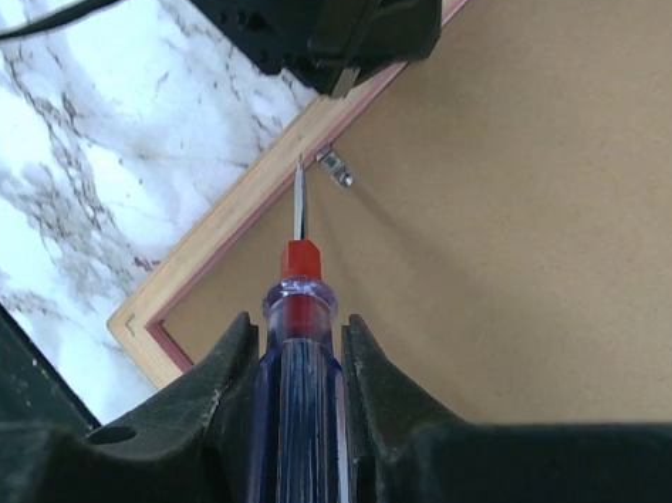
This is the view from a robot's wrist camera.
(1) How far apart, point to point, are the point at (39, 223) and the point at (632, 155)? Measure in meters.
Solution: ~0.275 m
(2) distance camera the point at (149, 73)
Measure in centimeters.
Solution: ~26.7 cm
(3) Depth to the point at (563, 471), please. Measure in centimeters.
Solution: ~3.2 cm
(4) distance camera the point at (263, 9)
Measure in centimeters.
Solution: ~13.9 cm
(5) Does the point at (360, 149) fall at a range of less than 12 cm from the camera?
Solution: No
